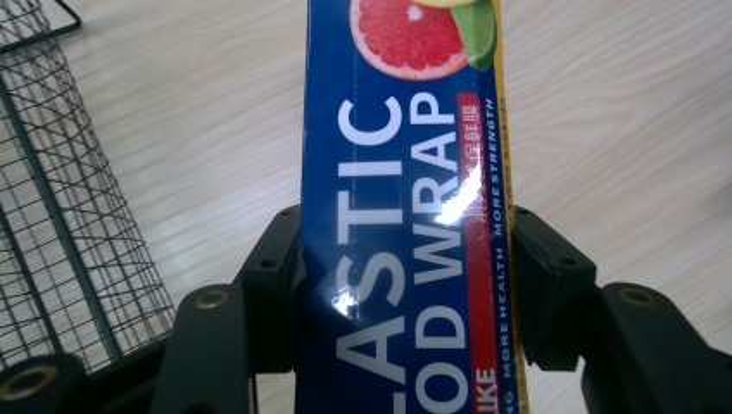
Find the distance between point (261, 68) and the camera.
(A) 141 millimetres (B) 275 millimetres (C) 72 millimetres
B
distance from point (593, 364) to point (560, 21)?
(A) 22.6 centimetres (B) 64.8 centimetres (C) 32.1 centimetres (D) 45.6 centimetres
C
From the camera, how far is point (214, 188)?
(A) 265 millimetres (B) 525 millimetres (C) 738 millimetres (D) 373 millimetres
A
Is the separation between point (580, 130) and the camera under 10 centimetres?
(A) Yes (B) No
B
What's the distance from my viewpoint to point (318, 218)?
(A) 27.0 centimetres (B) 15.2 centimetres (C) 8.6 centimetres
C
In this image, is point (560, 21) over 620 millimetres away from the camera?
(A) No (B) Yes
A
